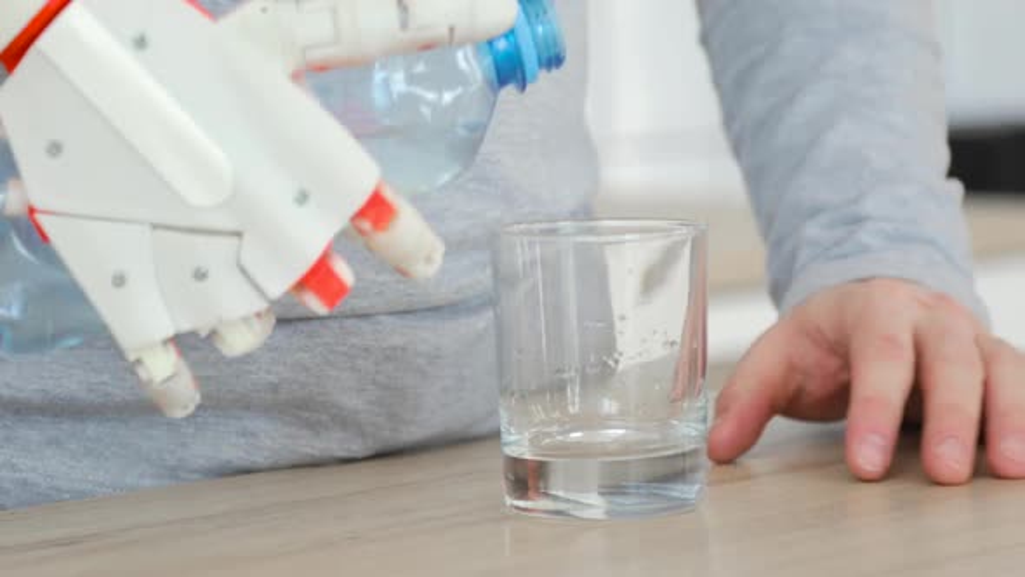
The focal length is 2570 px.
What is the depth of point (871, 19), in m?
1.264
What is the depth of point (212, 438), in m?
1.124
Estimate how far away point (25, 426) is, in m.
1.100
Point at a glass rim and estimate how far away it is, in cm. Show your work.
Location: (605, 230)
Endpoints: (499, 232), (707, 228)
Span in pixels = sqrt((707 - 499)**2 + (232 - 228)**2) = 208 px
Real span ~ 7.8 cm
Distance = focal length * real span / span in pixels = 2570 * 7.8 / 208 = 96.4 cm
